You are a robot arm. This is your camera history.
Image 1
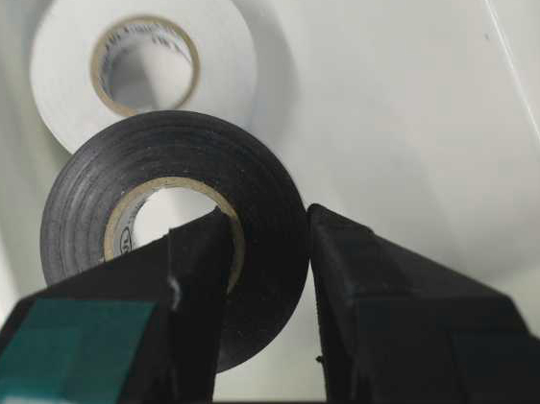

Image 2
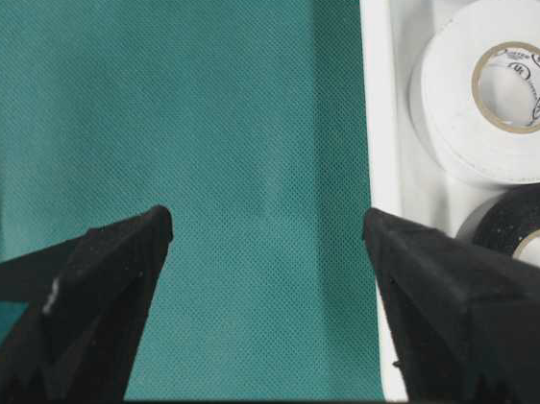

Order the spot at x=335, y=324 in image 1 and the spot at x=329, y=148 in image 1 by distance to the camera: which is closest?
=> the spot at x=335, y=324 in image 1
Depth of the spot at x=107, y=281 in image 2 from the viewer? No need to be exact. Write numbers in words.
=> one hundred fourteen millimetres
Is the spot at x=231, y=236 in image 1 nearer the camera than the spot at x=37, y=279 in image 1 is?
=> yep
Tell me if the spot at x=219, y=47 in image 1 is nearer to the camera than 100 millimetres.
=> nope
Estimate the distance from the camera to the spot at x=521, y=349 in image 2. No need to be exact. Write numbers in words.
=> eighty millimetres
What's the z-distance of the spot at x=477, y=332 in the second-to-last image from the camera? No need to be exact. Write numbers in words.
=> eighty millimetres
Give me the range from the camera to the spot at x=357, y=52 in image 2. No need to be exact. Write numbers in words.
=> two hundred sixty-one millimetres
